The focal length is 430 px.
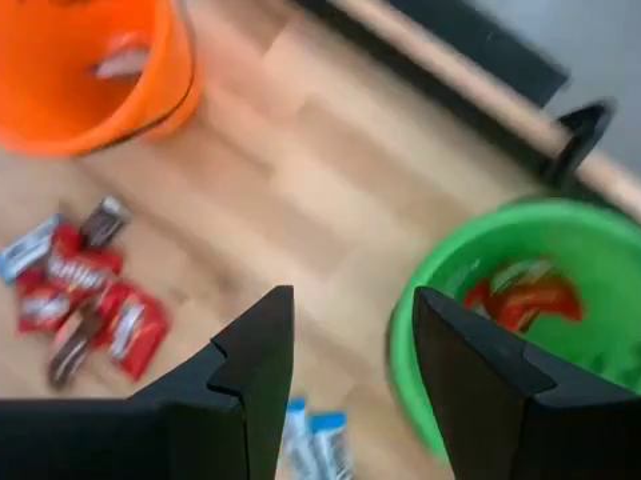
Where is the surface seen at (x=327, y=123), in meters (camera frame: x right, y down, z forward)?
(0.006, -0.104, 0.386)

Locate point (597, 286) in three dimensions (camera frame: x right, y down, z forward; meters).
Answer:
(0.190, 0.032, 0.293)

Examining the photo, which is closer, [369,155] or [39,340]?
[369,155]

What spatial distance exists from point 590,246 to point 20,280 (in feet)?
1.600

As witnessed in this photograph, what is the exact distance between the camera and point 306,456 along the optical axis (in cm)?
39.2

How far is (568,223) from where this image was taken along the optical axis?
245 mm

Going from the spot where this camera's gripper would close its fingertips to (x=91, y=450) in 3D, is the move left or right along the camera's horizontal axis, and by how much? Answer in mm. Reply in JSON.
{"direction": "left", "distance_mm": 30}

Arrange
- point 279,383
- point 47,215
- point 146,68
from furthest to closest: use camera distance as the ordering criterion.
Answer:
point 47,215
point 146,68
point 279,383

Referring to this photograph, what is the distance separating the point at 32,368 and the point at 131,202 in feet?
0.673

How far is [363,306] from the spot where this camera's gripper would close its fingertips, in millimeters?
288

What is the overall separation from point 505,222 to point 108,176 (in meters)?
0.358

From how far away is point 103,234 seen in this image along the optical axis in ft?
1.352

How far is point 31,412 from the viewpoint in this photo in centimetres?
3.6

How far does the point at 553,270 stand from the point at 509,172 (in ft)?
0.303

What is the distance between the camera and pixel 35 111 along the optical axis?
1.069 ft

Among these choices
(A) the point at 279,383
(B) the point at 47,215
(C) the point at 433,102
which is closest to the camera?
(A) the point at 279,383

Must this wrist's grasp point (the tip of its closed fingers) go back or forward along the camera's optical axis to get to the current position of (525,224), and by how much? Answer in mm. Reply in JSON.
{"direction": "forward", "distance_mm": 146}

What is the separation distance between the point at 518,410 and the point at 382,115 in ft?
1.135

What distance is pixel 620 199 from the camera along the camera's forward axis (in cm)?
34.2

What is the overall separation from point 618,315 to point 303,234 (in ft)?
0.810

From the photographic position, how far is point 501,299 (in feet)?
1.062

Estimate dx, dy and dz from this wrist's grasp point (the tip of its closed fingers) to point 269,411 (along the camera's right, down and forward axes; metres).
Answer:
(-0.021, 0.013, -0.032)

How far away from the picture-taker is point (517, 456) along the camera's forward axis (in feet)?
0.201

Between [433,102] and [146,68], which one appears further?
[433,102]

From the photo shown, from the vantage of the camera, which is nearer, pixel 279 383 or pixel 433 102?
pixel 279 383

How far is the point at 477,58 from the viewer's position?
1.260 ft

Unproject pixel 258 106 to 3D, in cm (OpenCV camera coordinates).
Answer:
(-5.6, -12.2, 39.3)
